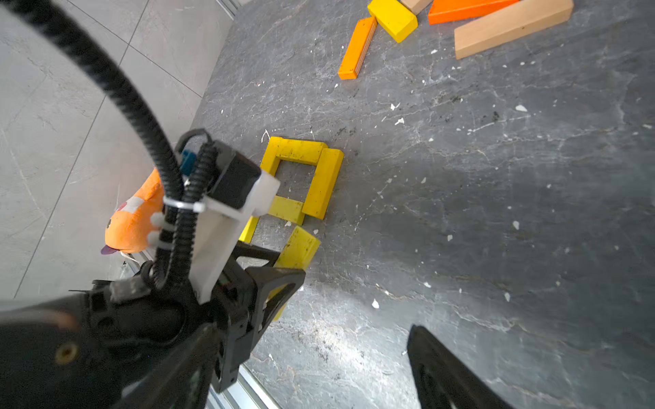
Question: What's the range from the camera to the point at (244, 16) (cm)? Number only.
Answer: 64.9

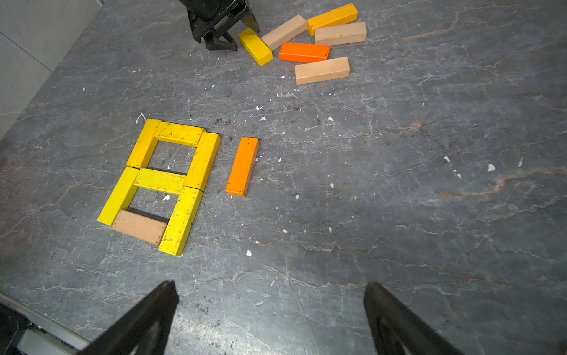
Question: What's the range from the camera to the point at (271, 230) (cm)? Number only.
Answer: 27.0

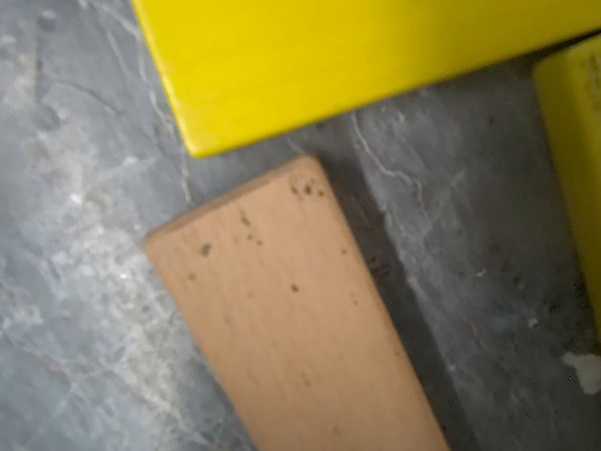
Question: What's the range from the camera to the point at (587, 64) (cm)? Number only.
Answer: 6.7

